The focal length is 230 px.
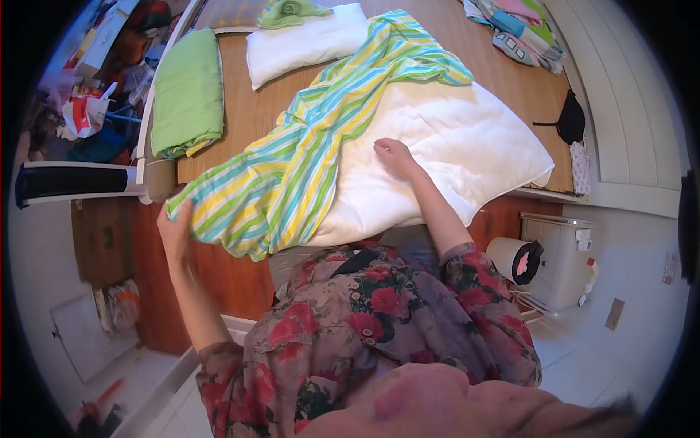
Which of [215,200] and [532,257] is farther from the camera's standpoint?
[532,257]

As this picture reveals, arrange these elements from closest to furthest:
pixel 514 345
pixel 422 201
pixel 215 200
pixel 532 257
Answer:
pixel 514 345
pixel 215 200
pixel 422 201
pixel 532 257

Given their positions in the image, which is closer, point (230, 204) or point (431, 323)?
point (431, 323)

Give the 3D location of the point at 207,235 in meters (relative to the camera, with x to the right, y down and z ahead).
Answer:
(-0.267, 0.014, 0.350)

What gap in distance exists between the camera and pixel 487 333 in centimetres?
19.7

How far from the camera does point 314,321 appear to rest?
0.925 feet

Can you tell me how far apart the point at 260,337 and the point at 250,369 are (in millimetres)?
54

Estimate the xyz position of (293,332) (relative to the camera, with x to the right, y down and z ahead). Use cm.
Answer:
(-7.4, 12.8, 24.7)

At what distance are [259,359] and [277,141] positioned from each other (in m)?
0.435

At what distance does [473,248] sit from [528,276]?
0.845 meters

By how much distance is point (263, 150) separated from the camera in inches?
17.74

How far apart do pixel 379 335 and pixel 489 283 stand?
184 mm

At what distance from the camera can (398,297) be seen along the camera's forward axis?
0.992 feet

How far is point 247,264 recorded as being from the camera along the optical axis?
1066mm

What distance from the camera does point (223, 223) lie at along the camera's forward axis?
0.357m

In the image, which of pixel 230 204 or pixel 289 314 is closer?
pixel 289 314

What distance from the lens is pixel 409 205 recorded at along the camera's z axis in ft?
1.681

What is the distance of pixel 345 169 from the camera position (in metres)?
0.597

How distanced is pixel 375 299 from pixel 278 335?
0.143 metres

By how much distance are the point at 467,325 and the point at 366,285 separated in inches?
6.34

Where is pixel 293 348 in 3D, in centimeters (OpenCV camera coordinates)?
(-7.4, 15.0, 24.2)

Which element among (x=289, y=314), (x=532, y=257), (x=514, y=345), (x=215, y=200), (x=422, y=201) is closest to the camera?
(x=514, y=345)

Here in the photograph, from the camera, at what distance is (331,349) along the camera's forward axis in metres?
0.239
